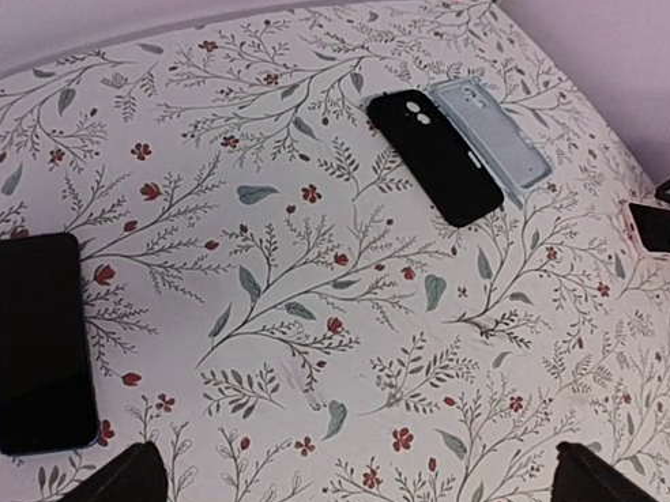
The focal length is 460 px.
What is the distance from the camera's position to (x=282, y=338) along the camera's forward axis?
31.0 centimetres

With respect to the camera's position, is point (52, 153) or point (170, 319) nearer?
point (170, 319)

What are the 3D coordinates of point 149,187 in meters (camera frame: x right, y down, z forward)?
(-0.141, -0.048, 0.331)

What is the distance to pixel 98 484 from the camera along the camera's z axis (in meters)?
0.07

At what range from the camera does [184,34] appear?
415 millimetres

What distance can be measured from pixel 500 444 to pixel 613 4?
2.070ft

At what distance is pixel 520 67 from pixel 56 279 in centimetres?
60.1

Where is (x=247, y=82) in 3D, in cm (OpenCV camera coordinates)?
(-8.3, -15.6, 40.8)

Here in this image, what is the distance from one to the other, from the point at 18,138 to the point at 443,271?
371mm

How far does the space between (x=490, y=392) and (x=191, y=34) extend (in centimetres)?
42.9

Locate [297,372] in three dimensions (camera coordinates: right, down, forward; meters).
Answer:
(-0.025, 0.081, 0.302)

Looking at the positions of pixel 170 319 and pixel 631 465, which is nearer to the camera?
pixel 170 319

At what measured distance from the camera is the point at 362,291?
0.34 m

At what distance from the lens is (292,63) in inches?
17.24

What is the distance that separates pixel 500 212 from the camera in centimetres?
42.6

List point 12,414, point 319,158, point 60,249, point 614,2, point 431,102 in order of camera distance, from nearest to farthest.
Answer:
point 12,414, point 60,249, point 319,158, point 431,102, point 614,2

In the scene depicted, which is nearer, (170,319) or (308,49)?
(170,319)

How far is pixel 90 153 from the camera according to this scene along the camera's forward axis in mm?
328

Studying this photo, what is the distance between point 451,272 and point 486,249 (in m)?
0.05

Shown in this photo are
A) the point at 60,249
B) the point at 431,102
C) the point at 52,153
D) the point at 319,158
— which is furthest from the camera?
the point at 431,102

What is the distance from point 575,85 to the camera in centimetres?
65.0

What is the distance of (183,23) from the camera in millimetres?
431

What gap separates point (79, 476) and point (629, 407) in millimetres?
458
